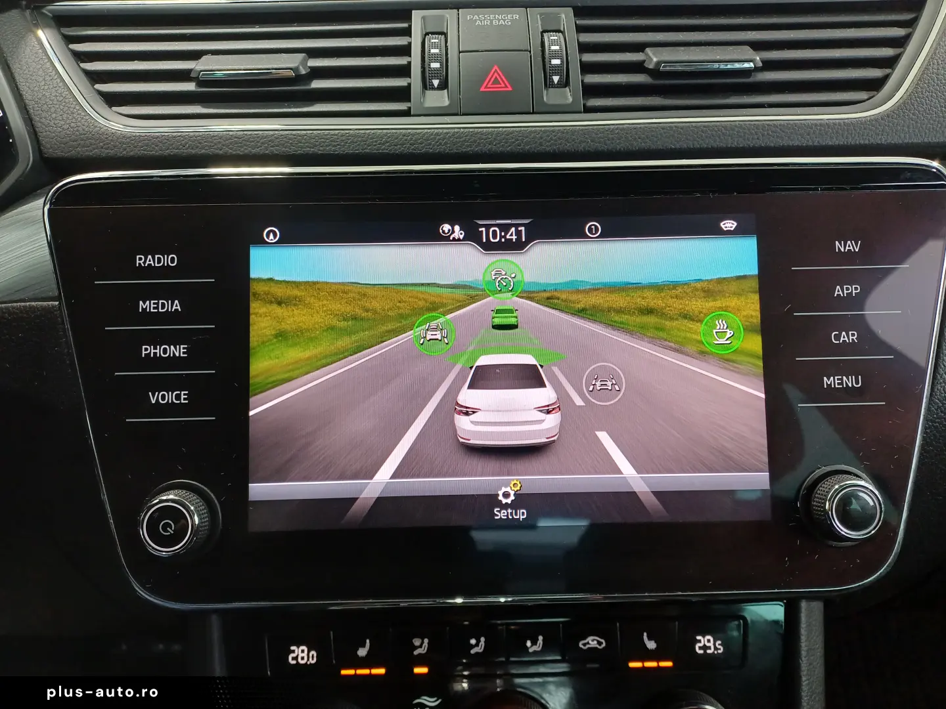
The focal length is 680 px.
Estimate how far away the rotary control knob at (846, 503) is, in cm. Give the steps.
Edges: (810, 508), (883, 508)
Real size ≈ 2.4 cm
Apparent size = 883 − 810 = 73 px
Distance from the camera = focal length × real size ÷ apparent size = 680 × 2.4 ÷ 73 = 22.4 cm
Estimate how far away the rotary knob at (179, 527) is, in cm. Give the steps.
Edges: (139, 522), (211, 522)
Real size ≈ 2.3 cm
Apparent size = 211 − 139 = 72 px
Distance from the camera = focal length × real size ÷ apparent size = 680 × 2.3 ÷ 72 = 21.7 cm
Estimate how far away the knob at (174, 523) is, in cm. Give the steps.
Edges: (139, 523), (210, 523)
Real size ≈ 2.3 cm
Apparent size = 210 − 139 = 71 px
Distance from the camera = focal length × real size ÷ apparent size = 680 × 2.3 ÷ 71 = 22.0 cm
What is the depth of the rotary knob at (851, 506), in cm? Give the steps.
Edges: (810, 506), (882, 506)
Real size ≈ 2.4 cm
Apparent size = 882 − 810 = 72 px
Distance from the camera = focal length × real size ÷ apparent size = 680 × 2.4 ÷ 72 = 22.7 cm
